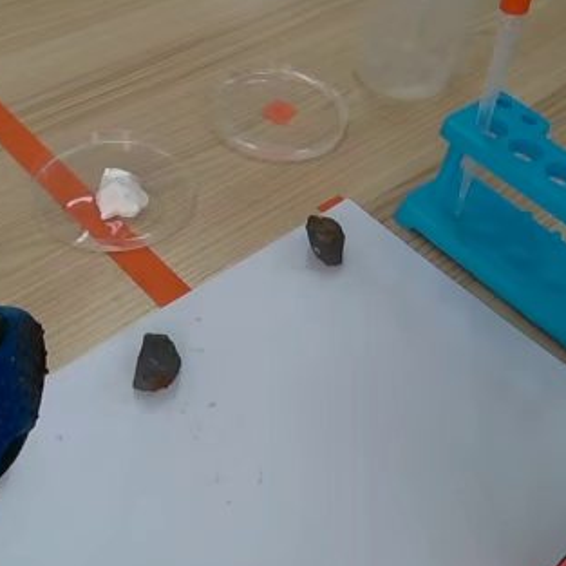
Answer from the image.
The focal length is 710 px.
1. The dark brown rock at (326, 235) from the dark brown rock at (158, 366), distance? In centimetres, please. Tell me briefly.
Around 12 cm, point to point.
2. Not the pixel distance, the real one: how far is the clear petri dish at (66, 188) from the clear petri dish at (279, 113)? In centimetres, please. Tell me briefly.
Approximately 15 cm.
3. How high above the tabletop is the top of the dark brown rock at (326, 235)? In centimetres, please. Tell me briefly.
Its top is 2 cm up.
